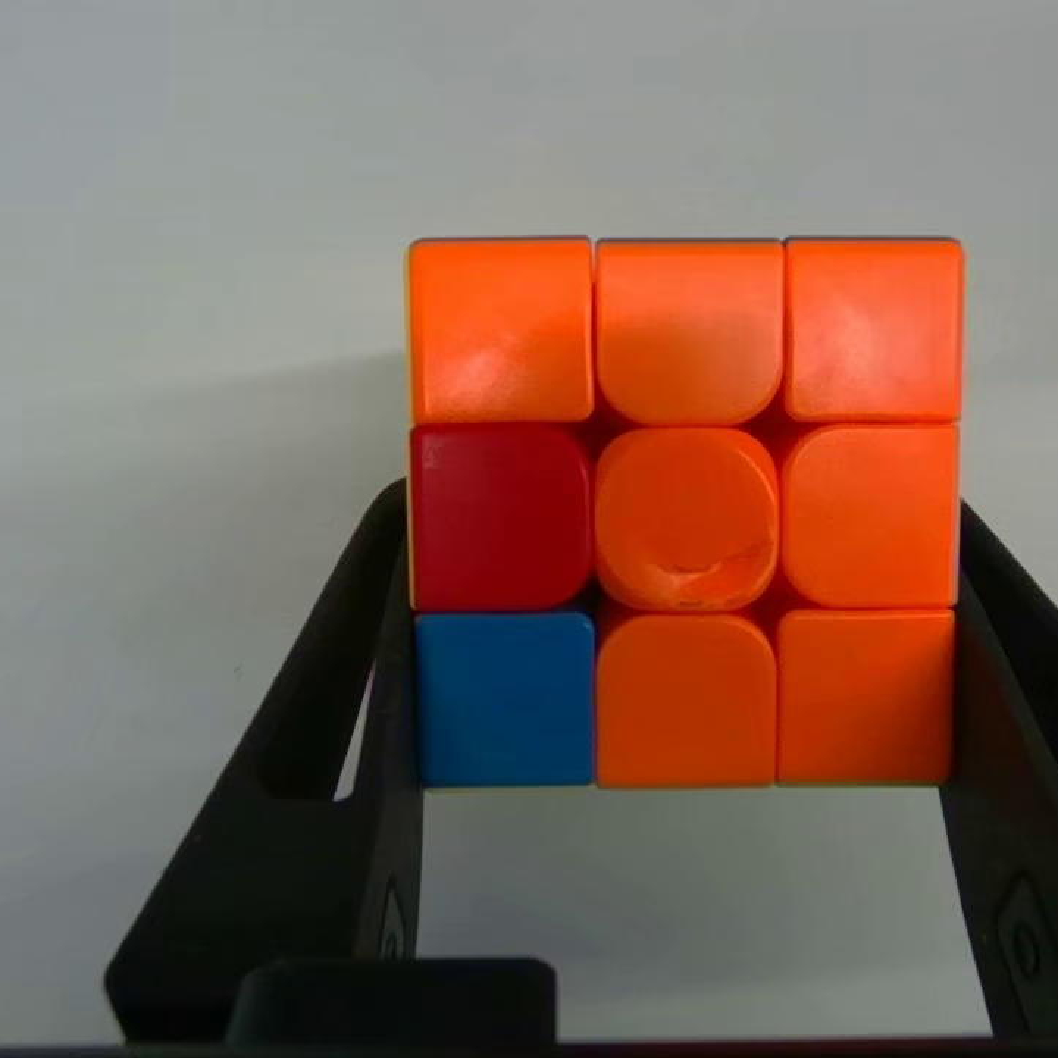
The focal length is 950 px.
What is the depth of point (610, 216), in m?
0.169
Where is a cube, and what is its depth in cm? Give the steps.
Position in the image: (504, 663)
Edges: (504, 614), (508, 784)
Size in pixels = sqrt((508 - 504)^2 + (784 - 614)^2) = 170 px
Physical size ≈ 1.9 cm
Depth = focal length * physical size / size in pixels = 950 * 1.9 / 170 = 10.6 cm
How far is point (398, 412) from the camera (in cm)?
17.0
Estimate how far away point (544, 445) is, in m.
0.101
